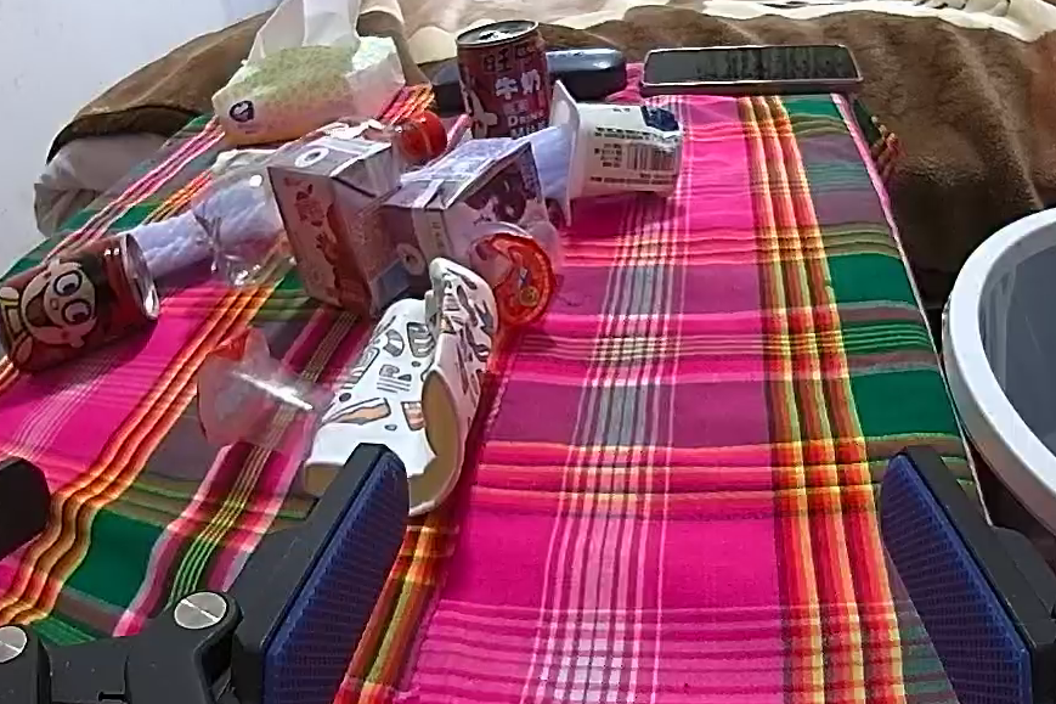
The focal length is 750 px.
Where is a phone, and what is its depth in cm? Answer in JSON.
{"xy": [718, 71], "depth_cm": 52.4}
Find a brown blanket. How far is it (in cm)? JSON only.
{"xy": [1043, 49], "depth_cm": 68.0}
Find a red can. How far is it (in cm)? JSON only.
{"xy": [91, 296], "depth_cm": 29.3}
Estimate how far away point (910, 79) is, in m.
0.688
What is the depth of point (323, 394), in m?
0.270
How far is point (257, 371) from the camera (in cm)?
23.5
